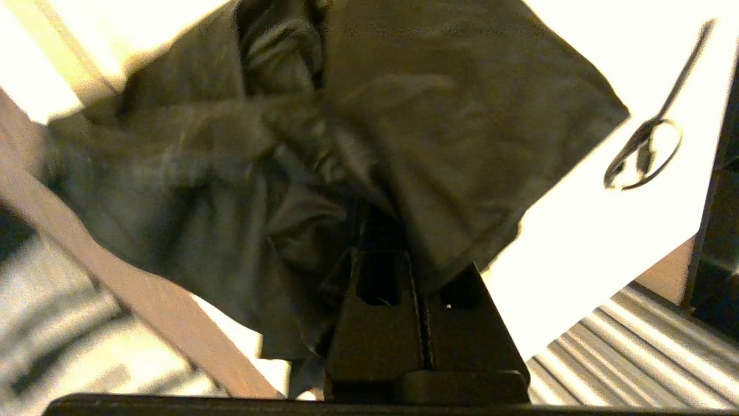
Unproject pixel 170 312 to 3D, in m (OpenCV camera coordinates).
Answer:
(-0.357, 0.183, 0.658)

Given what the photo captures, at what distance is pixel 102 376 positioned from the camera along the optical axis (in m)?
0.644

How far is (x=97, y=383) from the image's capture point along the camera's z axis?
0.644m

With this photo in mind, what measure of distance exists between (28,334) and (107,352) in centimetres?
11.3

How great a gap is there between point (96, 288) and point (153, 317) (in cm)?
10.5

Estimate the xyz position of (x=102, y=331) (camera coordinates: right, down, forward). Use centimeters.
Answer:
(-45.0, 20.4, 61.6)

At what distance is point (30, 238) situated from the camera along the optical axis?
0.519m

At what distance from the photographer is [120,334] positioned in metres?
0.632

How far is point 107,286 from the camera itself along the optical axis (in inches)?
23.25

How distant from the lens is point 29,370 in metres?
0.585

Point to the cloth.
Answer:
(288, 144)

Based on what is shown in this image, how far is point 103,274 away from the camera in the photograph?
1.903 feet

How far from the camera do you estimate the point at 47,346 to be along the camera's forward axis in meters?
0.583

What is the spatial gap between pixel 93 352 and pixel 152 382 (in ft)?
0.416
